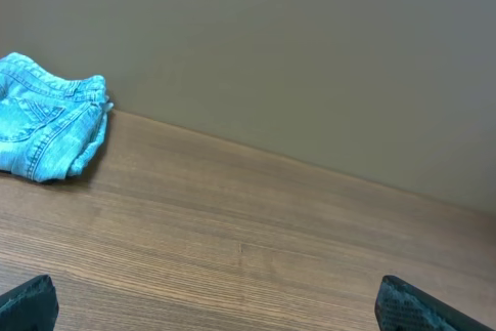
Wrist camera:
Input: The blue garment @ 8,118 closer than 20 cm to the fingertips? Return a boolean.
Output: false
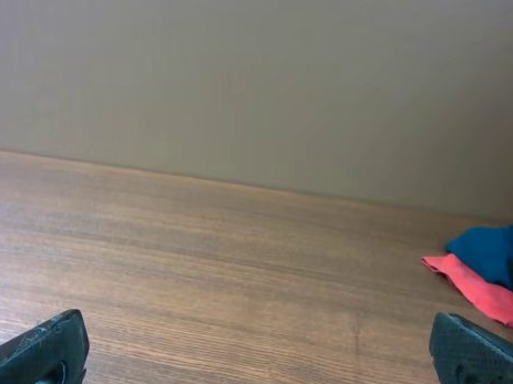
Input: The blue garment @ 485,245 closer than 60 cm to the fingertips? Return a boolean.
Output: true
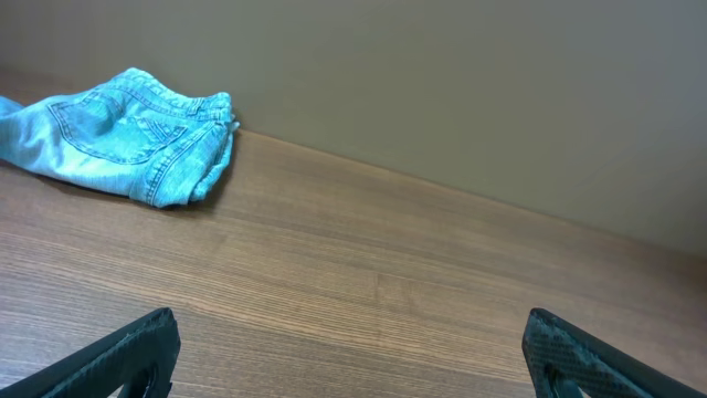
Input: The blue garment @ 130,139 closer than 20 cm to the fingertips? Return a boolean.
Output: false
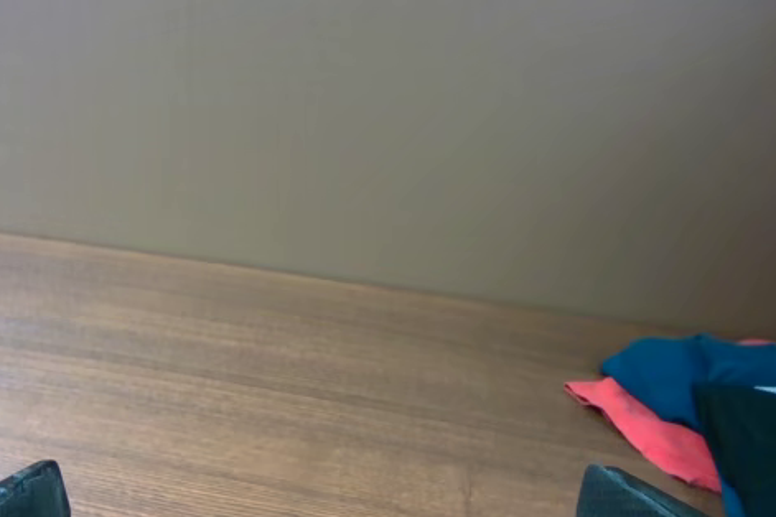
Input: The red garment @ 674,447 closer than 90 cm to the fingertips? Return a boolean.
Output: true
